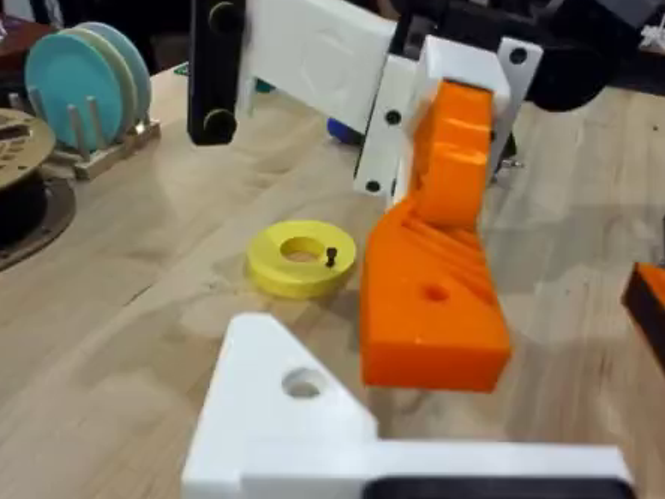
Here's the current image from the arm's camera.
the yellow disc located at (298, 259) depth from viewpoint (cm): 47
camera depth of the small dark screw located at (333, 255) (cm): 43
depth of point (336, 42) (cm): 29
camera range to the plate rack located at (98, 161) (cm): 58
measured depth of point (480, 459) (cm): 10
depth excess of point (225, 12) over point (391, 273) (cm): 14
